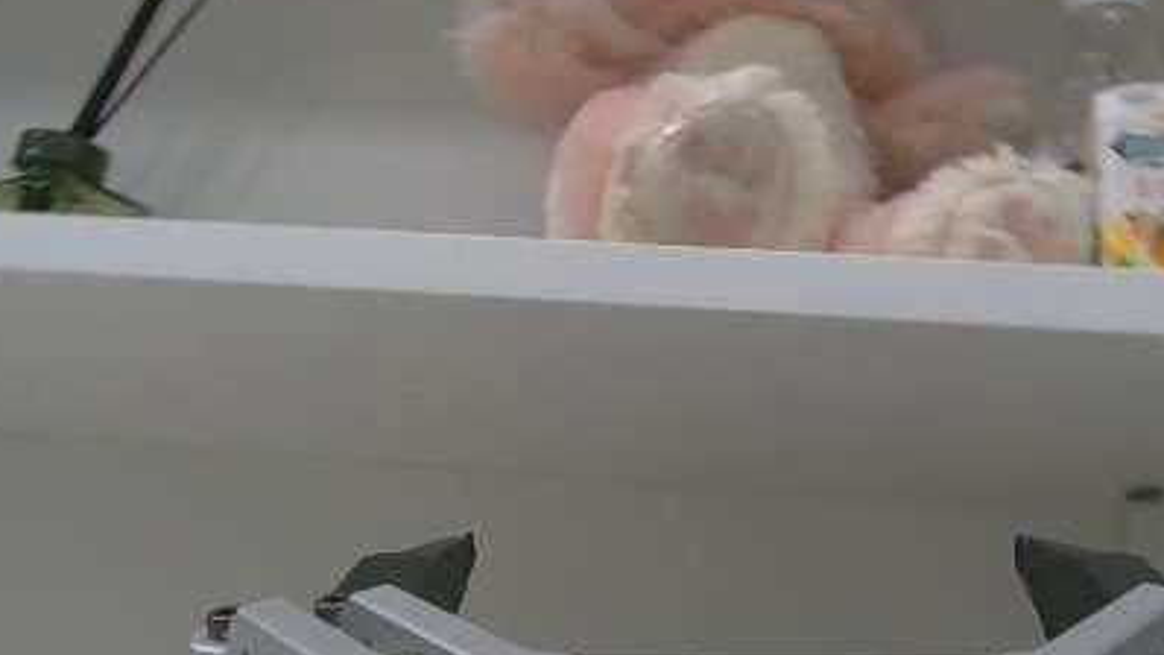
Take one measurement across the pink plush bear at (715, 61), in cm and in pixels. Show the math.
Physical span: about 21.5 cm
Edge pixels: (459, 49), (1014, 76)
Span in the image = sqrt((1014 - 459)^2 + (76 - 49)^2) = 556 px
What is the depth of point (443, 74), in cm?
59.4
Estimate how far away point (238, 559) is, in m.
0.514
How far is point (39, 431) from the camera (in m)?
0.532
